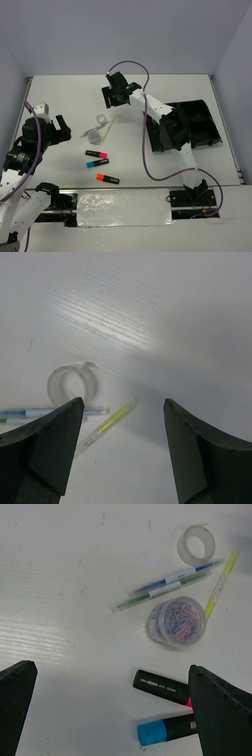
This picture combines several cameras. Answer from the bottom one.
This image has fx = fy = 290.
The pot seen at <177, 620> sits 33.1 cm from the camera.
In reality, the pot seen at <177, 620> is 7.3 cm wide.
